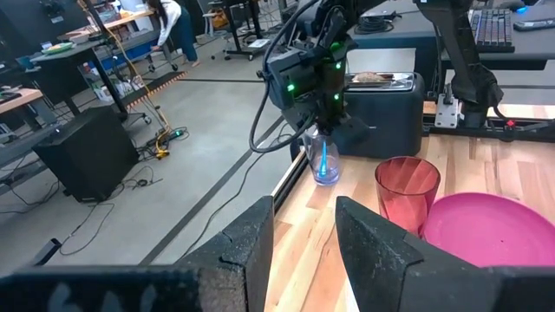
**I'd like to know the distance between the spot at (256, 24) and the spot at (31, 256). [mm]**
Roughly 4010 mm

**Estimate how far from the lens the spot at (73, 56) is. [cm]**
Roughly 247.3 cm

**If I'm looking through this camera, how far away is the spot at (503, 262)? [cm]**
Roughly 43.0 cm

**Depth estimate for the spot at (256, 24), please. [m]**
Roughly 4.452 m

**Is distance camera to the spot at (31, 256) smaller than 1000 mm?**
No

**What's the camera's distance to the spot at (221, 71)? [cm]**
Roughly 419.1 cm

